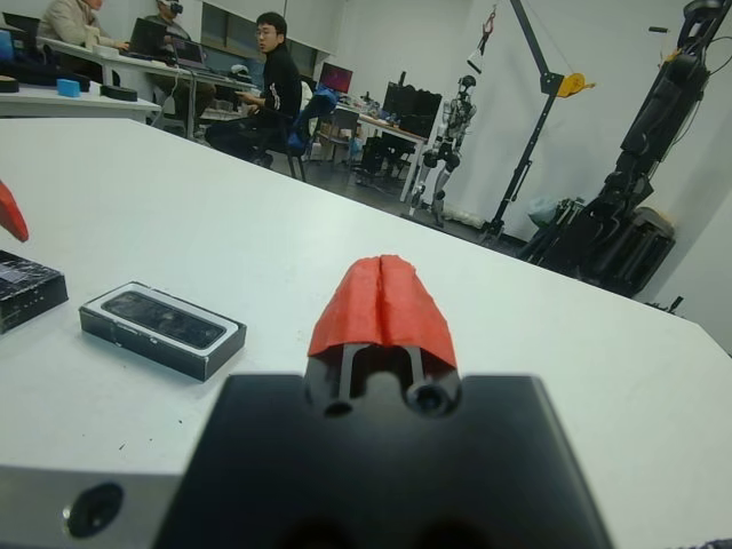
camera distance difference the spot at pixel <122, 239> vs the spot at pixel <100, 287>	74 millimetres
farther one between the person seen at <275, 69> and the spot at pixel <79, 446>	the person seen at <275, 69>
